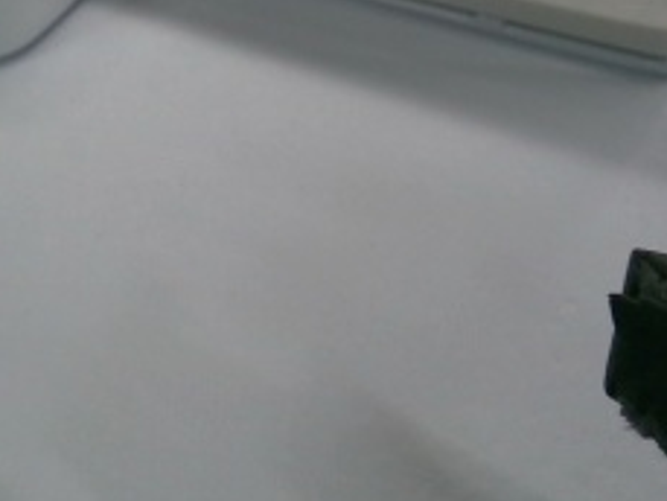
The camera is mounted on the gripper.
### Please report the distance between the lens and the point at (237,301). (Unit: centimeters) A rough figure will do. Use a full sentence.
The camera is separated from the point at (237,301) by 17 centimeters.

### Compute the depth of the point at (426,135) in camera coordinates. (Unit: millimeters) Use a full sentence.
In this image, the depth of the point at (426,135) is roughly 201 millimeters.

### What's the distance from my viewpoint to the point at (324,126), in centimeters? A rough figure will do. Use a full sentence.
The camera sees the point at (324,126) at a depth of 21 centimeters.

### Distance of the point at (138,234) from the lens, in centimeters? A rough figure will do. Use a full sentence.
In camera coordinates, the point at (138,234) has a depth of 18 centimeters.

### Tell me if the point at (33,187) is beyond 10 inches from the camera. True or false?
False.

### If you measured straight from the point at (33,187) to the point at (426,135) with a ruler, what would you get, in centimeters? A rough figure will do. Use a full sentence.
The distance of the point at (33,187) from the point at (426,135) is about 13 centimeters.

